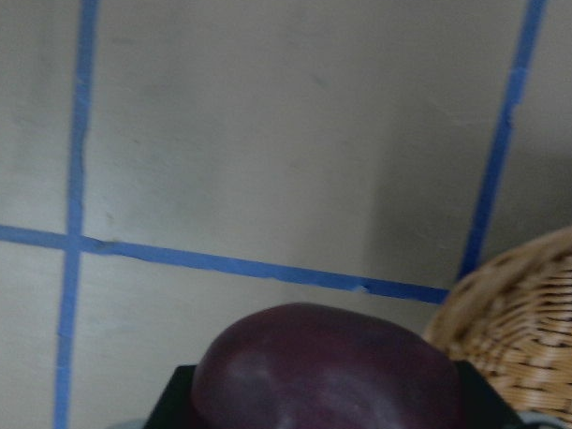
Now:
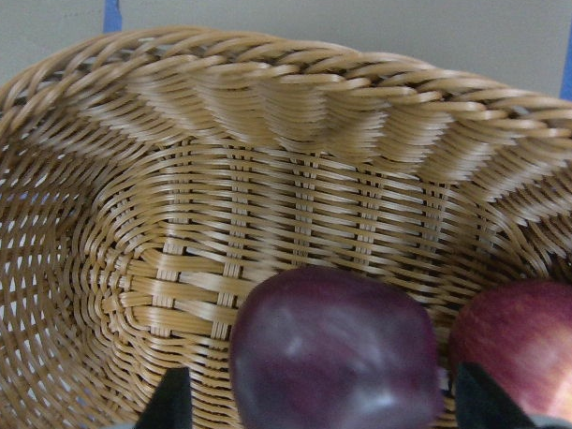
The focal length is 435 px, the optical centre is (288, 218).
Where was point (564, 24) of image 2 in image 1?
out of view
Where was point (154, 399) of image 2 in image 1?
on the gripper
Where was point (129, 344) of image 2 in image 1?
hidden
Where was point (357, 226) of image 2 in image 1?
out of view
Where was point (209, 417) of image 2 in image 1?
out of view
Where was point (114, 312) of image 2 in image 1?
hidden
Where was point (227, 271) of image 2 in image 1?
out of view
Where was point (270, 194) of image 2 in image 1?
out of view
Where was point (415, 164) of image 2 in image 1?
out of view
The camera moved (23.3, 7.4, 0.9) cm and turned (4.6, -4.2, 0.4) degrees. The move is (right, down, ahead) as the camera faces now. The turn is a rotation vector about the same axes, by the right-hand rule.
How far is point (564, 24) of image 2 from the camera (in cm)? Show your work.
Match in image 1: out of view, so can't triangulate
Depth by eye ~ 21.3 cm
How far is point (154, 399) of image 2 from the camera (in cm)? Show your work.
Match in image 1: it moves with the camera, so can't triangulate
Depth by eye ~ 12.4 cm
